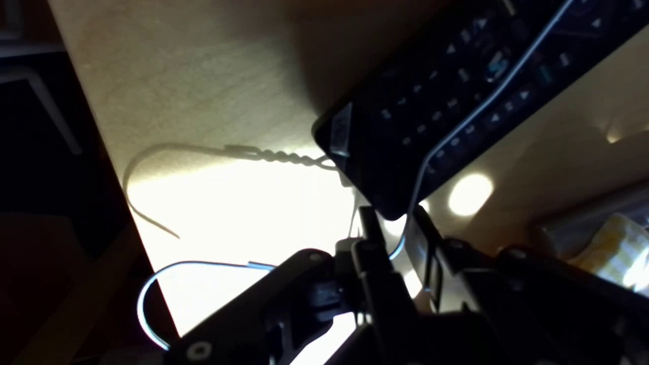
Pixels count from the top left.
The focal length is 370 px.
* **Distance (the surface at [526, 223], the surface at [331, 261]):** 130 mm
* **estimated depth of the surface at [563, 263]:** 116 mm
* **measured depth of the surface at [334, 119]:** 144 mm
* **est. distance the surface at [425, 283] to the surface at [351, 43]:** 102 mm
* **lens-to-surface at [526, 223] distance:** 199 mm
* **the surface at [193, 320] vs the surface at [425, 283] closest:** The surface at [425, 283]
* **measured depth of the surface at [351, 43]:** 156 mm
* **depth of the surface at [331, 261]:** 124 mm
